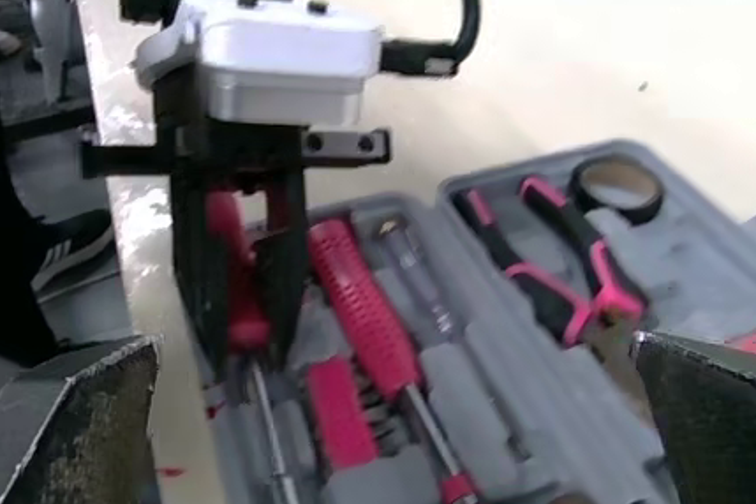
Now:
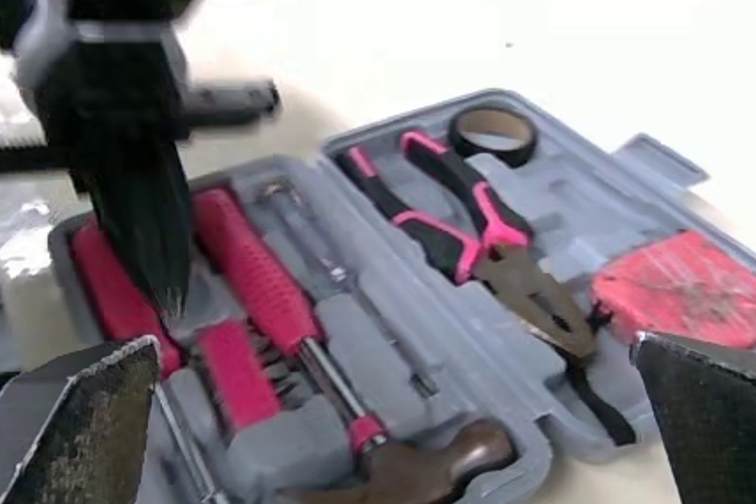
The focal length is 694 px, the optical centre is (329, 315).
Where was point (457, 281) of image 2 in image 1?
[564, 343]
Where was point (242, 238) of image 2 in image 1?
[355, 274]
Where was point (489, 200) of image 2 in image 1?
[604, 260]
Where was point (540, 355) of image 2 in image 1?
[640, 435]
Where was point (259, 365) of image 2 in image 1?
[360, 407]
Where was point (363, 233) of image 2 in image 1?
[474, 282]
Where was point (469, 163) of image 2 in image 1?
[588, 218]
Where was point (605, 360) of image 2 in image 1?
hidden
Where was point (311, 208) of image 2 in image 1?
[424, 250]
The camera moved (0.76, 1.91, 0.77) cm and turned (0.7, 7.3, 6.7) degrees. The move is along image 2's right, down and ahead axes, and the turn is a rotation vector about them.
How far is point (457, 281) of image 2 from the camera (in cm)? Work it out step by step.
Match in image 1: (564, 343)
Lens distortion: small
With the camera's turn undone = (564, 343) rotated by (-0.7, -7.3, -6.7) degrees = (471, 329)
Parallax in y = 329 - 281 = 48 px
Pixels from centre = 329 - 315 = 14 px
Depth = (focal length * move down - pixels from centre * move ahead) / parallax = (694 * 1.91 - 14 * 0.77) / 48 = (1325.54 - 10.78) / 48 = 1314.76 / 48 = 27.4 cm
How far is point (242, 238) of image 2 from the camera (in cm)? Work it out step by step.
Match in image 1: (355, 274)
Lens distortion: small
With the camera's turn undone = (355, 274) rotated by (-0.7, -7.3, -6.7) degrees = (262, 285)
Parallax in y = 285 - 238 = 47 px
Pixels from centre = 285 - 315 = -30 px
Depth = (focal length * move down - pixels from centre * move ahead) / parallax = (694 * 1.91 - (-30) * 0.77) / 47 = (1325.54 - (-23.1)) / 47 = 1348.64 / 47 = 28.7 cm
